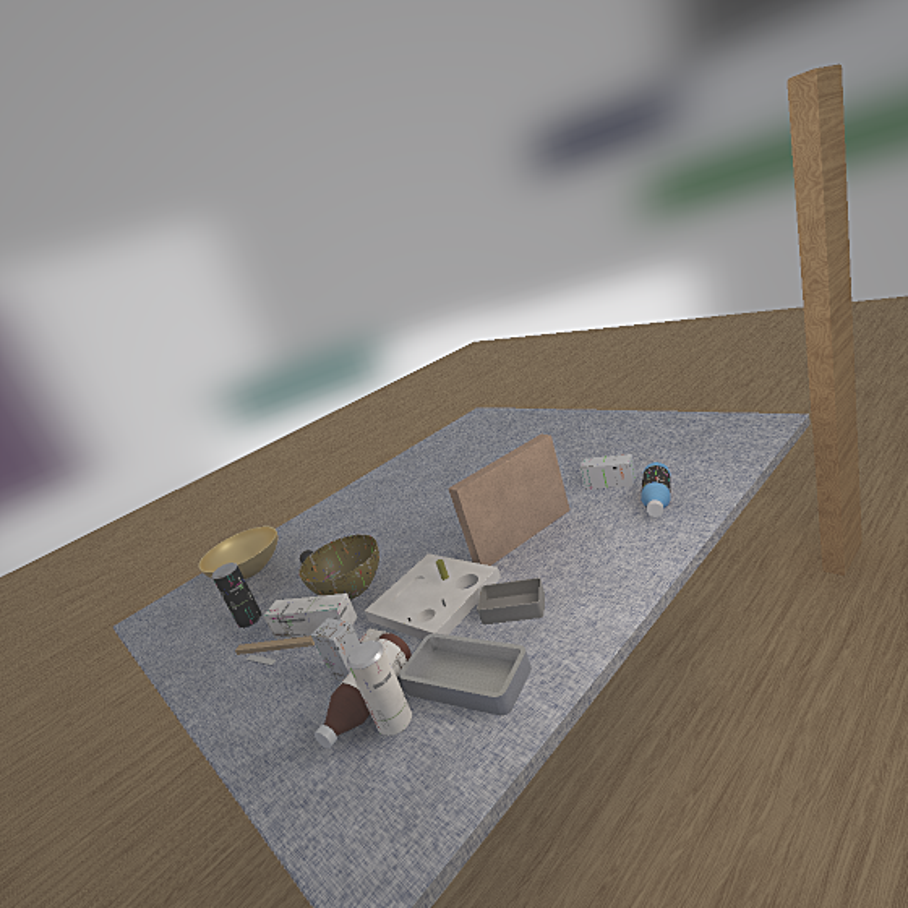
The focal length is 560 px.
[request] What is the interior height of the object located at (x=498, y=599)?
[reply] Approx. 3.0 cm
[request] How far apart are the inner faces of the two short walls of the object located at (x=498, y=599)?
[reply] Approx. 10.6 cm
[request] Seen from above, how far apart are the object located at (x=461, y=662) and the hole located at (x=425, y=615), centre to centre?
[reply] Approx. 16.3 cm
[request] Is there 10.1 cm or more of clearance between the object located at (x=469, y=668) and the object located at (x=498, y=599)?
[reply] No
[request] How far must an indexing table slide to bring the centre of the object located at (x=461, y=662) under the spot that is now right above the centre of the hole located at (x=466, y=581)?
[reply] Approx. 22.1 cm
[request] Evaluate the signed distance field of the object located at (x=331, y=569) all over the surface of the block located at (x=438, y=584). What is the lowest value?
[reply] Approx. 5.3 cm
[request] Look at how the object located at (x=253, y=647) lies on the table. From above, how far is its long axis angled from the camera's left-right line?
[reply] Approx. 11 degrees
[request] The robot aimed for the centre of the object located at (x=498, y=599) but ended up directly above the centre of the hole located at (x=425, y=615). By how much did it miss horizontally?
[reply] Approx. 15.4 cm
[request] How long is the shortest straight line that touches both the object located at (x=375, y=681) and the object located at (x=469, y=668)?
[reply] Approx. 2.2 cm
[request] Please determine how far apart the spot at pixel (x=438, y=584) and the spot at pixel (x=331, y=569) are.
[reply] Approx. 29.3 cm
